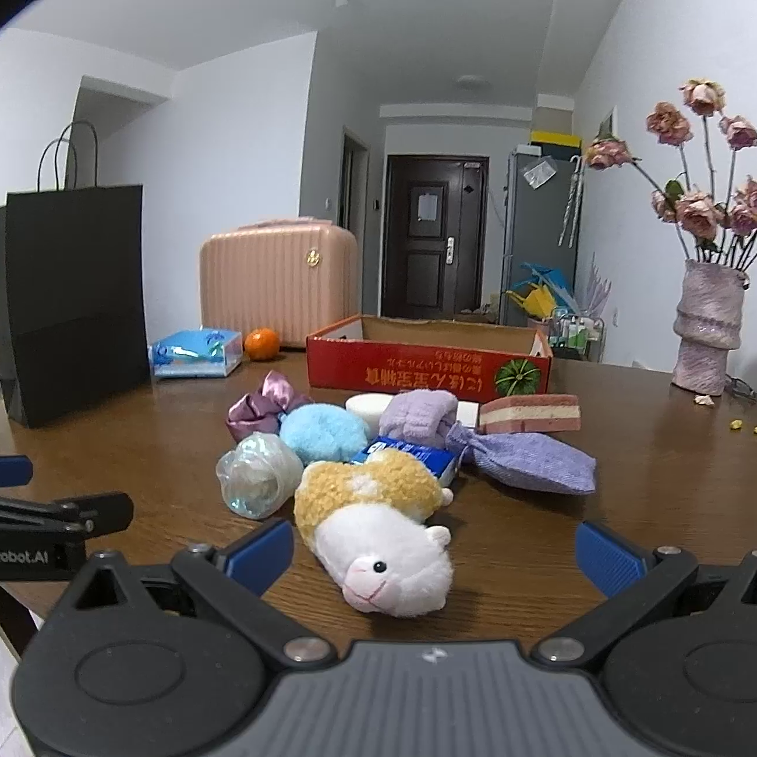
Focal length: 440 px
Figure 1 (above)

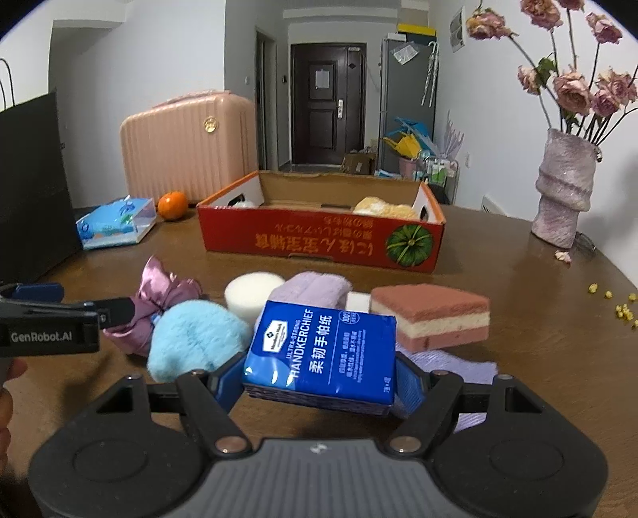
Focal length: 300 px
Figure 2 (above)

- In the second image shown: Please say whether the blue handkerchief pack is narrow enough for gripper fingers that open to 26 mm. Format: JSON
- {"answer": false}
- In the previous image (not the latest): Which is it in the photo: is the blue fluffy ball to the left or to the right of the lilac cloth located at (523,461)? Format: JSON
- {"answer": "left"}
